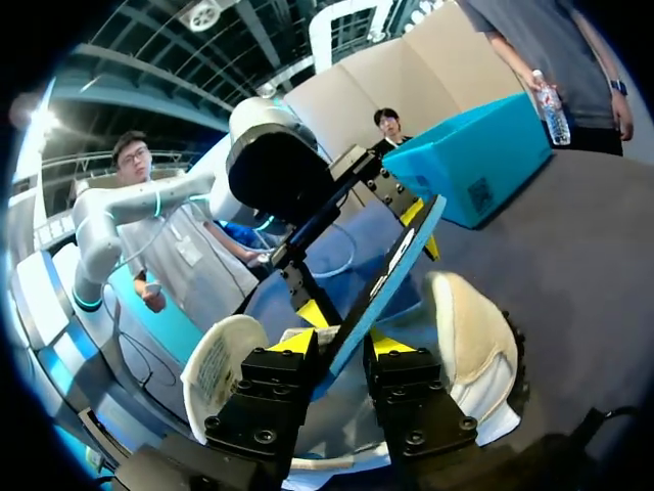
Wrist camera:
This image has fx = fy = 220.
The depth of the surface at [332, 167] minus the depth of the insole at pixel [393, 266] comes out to 6.8 centimeters.
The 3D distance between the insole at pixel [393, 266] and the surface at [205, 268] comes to 82.9 centimeters.
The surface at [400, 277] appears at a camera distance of 10.2 centimeters.
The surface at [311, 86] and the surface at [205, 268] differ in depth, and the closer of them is the surface at [205, 268].
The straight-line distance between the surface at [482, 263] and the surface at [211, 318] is 87.8 centimeters.
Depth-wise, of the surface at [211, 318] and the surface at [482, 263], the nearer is the surface at [482, 263].
